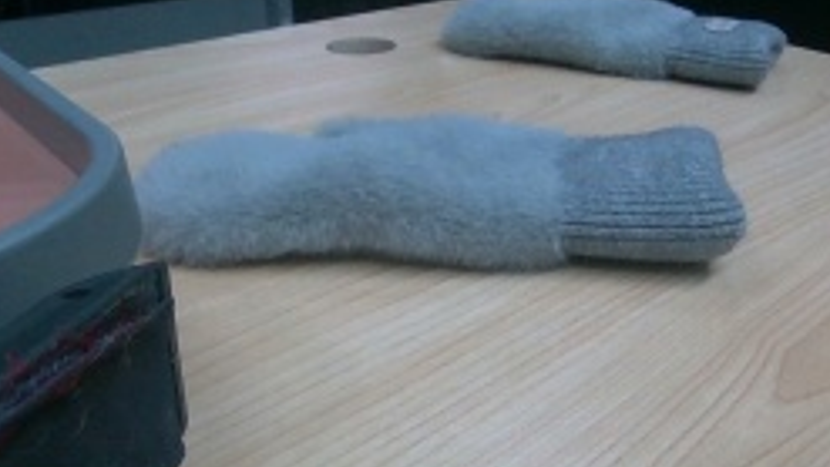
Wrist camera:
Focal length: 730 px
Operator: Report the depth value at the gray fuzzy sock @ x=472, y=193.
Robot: ~0.256 m.
